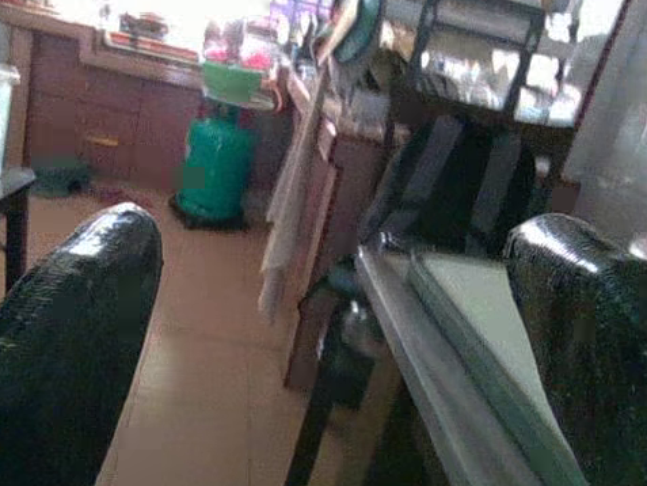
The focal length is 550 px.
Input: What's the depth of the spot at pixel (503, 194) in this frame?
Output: 103.0 cm
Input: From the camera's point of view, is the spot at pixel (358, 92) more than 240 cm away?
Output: nope
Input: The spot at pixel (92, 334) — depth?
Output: 7.2 cm
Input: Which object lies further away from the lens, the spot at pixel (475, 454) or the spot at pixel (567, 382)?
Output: the spot at pixel (475, 454)
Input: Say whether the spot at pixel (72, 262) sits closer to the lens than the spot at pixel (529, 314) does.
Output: yep
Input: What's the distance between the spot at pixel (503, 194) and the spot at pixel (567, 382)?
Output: 99.5 cm
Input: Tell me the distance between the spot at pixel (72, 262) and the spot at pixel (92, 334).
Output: 1.0 cm
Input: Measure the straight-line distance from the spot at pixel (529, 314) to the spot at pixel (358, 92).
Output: 109.5 cm
